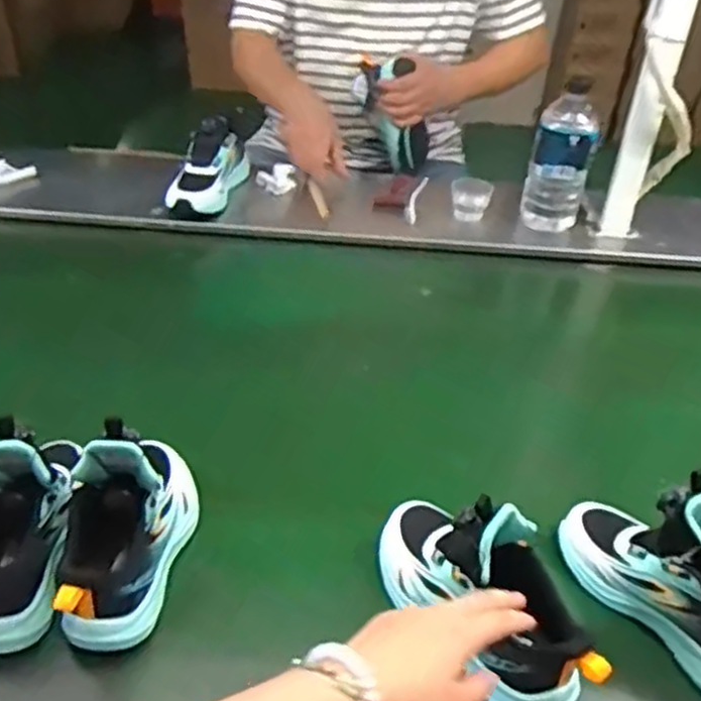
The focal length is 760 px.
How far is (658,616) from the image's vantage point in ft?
1.973

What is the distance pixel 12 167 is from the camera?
1185 millimetres

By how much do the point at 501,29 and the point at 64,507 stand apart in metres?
1.231

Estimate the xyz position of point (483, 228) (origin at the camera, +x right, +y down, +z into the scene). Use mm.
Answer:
(209, -189, 1212)

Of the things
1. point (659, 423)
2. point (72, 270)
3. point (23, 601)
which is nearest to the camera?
point (23, 601)

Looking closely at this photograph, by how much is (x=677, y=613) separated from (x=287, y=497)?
478mm

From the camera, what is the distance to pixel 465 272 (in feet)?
3.540

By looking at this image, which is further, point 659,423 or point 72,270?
point 72,270

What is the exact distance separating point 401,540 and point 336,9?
107.2 cm

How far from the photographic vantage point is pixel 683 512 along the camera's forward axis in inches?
22.38

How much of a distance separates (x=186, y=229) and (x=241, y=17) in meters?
0.465

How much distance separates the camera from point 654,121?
41.99 inches

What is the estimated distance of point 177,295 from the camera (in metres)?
1.174

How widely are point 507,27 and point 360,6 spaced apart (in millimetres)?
284

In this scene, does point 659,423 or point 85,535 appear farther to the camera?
point 659,423

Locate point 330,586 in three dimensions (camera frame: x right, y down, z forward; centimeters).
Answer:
(-2.6, 29.6, 92.2)

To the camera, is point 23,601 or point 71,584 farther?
point 23,601

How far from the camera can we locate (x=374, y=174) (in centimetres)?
144.9

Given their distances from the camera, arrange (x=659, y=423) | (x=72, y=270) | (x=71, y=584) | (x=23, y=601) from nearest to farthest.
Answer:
(x=71, y=584) → (x=23, y=601) → (x=659, y=423) → (x=72, y=270)

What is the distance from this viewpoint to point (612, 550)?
2.082 ft

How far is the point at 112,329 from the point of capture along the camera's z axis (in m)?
1.182

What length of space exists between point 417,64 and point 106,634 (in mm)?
1117

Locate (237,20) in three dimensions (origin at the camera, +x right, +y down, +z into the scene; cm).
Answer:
(-20.1, -57.8, 137.7)
